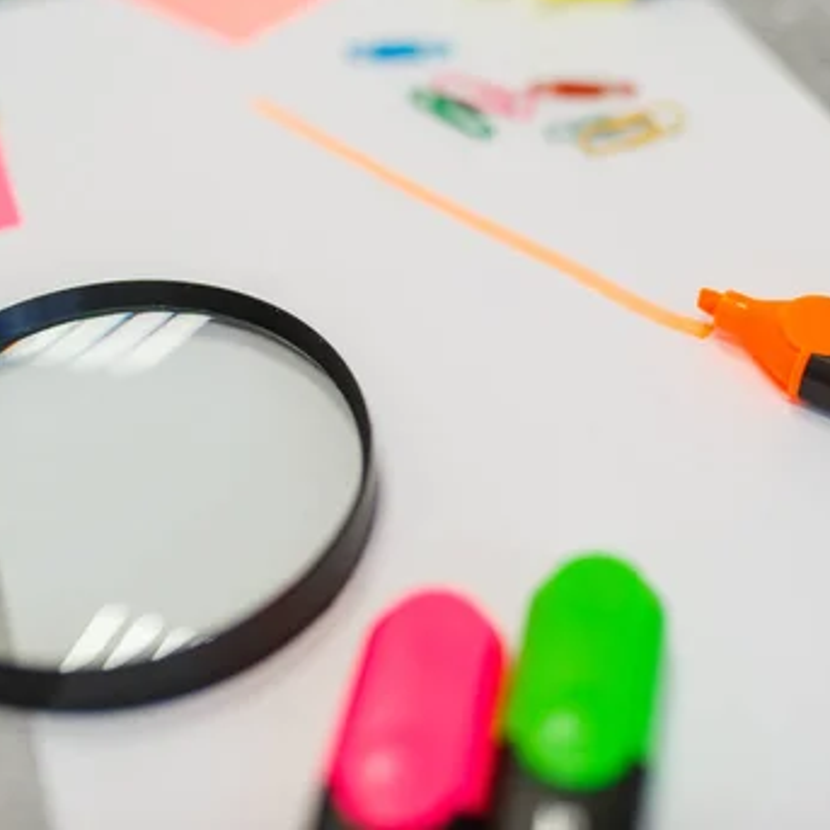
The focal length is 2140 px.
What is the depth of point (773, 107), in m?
0.507
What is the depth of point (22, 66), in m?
0.518
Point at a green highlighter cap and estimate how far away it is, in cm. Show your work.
Position in the image: (586, 676)
Edges: (567, 790), (606, 555)
Size in the image = √((606 - 567)² + (790 - 555)²) = 238 px
Real size ≈ 4.1 cm
Depth = focal length × real size / size in the image = 2140 × 4.1 / 238 = 36.9 cm
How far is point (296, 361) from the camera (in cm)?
43.2
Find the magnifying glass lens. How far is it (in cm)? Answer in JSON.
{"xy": [112, 492], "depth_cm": 41.4}
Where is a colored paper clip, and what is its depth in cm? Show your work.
Position in the image: (632, 129)
Edges: (579, 146), (683, 114)
Size in the image = √((683 - 579)² + (146 - 114)²) = 109 px
Real size ≈ 2.5 cm
Depth = focal length × real size / size in the image = 2140 × 2.5 / 109 = 49.1 cm
